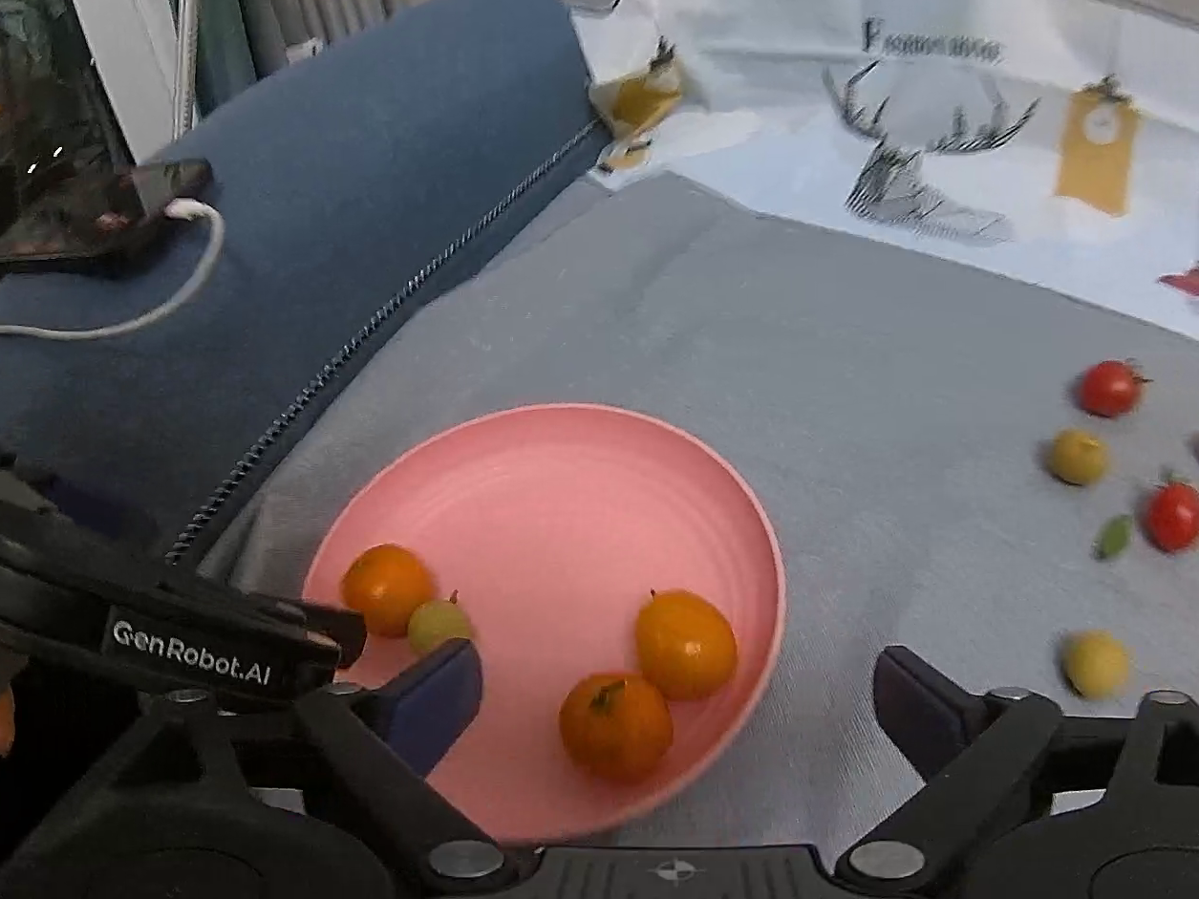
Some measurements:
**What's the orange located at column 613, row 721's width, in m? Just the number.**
0.038

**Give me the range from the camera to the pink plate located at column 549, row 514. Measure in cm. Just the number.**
31.4

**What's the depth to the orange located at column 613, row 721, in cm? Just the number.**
22.9

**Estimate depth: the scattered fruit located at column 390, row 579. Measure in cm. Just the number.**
26.9

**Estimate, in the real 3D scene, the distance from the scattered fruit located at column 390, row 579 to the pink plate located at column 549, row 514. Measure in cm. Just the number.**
7.8

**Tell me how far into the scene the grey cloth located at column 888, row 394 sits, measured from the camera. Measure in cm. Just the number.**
36.0

